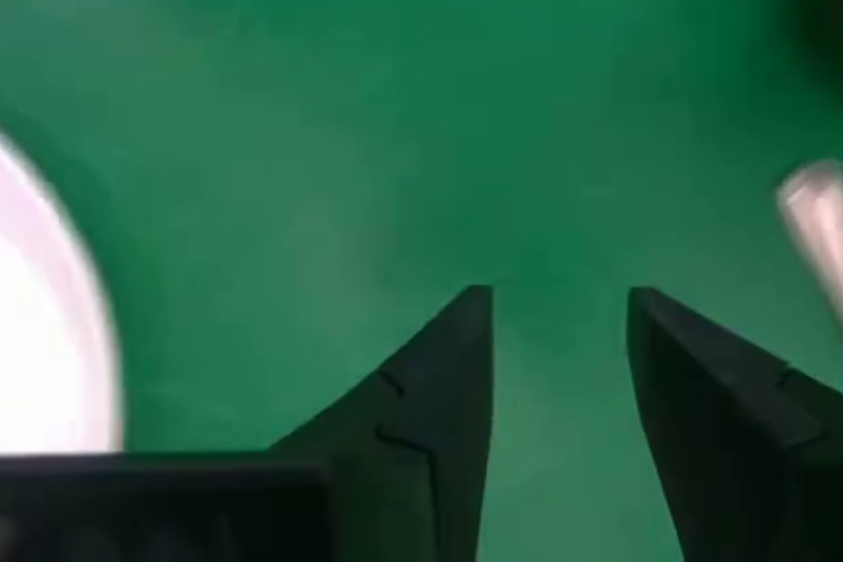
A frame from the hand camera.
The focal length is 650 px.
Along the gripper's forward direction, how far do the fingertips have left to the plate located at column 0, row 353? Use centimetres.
9.4 centimetres
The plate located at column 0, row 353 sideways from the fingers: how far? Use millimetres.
190 millimetres to the left
